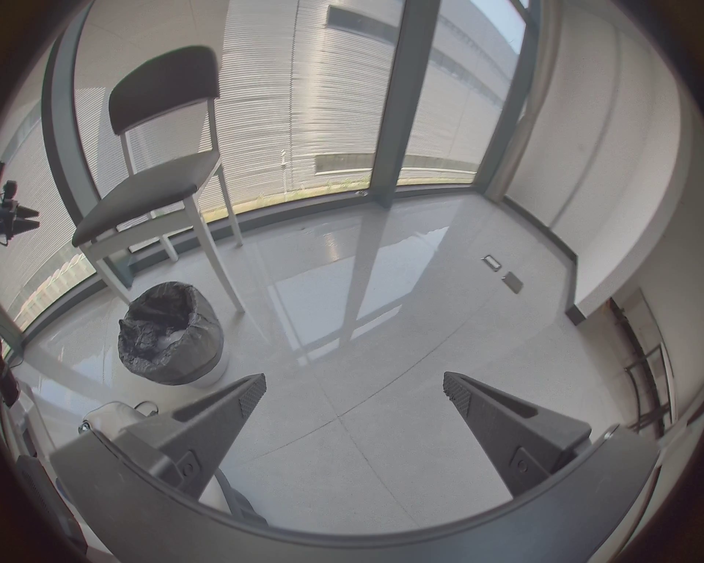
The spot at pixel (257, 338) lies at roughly 55.0 cm from the camera.
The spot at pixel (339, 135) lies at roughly 82.2 cm from the camera.
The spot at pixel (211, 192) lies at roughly 70.1 cm from the camera.
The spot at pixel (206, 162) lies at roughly 36.5 cm from the camera.
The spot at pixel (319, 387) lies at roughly 48.4 cm from the camera.
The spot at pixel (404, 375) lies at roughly 52.8 cm from the camera.
